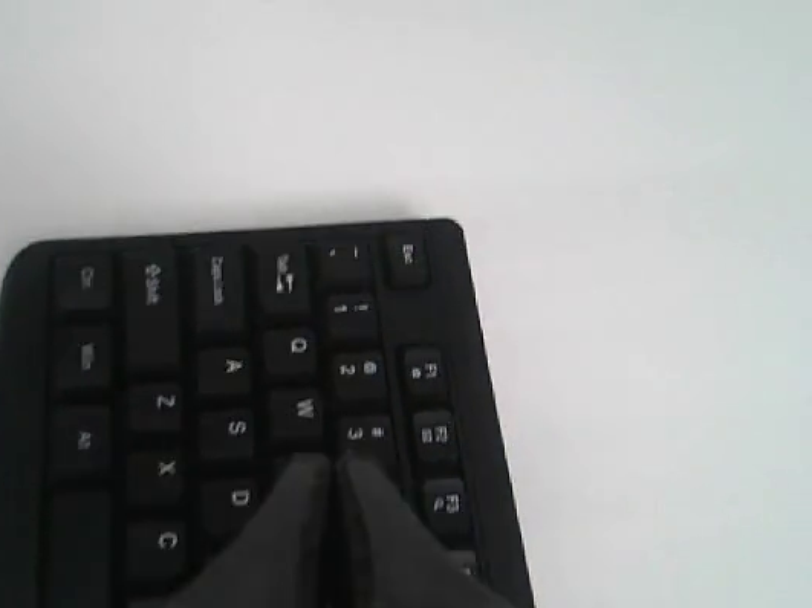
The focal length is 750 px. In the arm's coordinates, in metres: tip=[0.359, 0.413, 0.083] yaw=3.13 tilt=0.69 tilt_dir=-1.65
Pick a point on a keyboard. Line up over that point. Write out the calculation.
Keyboard: at (164, 367)
Spot straight below the gripper: (298, 570)
Gap right in the image ≈ -0.040 m
Gap up in the image ≈ 0.053 m
Image right, in the arm's axes = (cos(yaw), sin(yaw)) = (cos(3.13), sin(3.13)) = (-1.000, 0.012)
Image up, in the arm's axes = (-sin(yaw), cos(yaw)) = (-0.012, -1.000)
Move = gap right × image right + gap up × image up = -0.040 × (-1.000, 0.012) + 0.053 × (-0.012, -1.000) = (0.039, -0.053) m
Target = tip + move = (0.359, 0.413) + (0.039, -0.053) = (0.398, 0.360) m
Distance to move = √(0.039² + (-0.053)²) = 0.066 m
Lined up before moving (within 0.02 m)? 0.066 ≥ 0.02, so no
